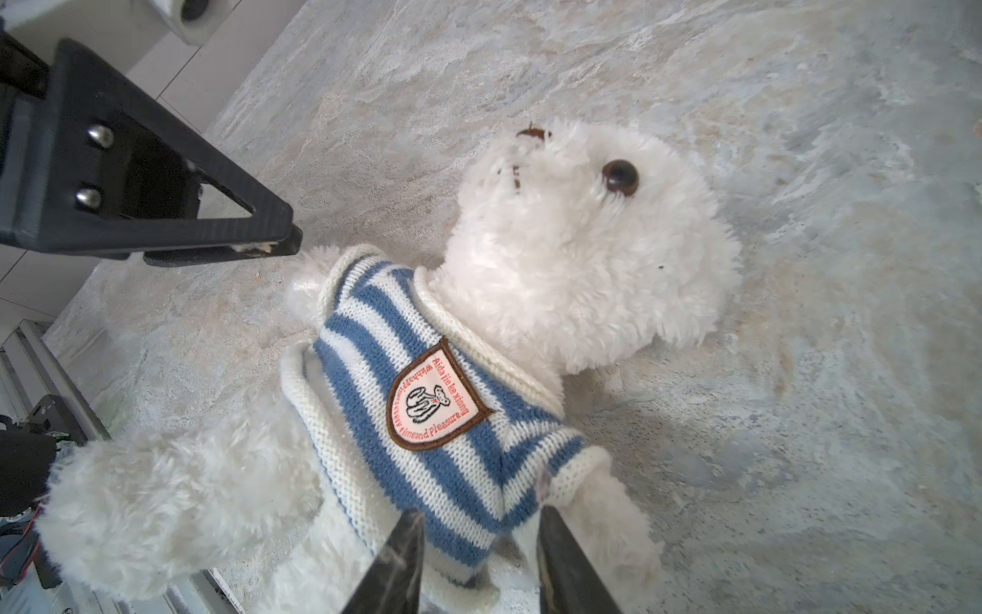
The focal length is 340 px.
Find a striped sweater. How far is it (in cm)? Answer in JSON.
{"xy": [478, 472], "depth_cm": 12.4}
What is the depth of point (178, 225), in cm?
14.0
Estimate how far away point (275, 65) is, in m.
0.517
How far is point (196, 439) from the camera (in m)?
0.153
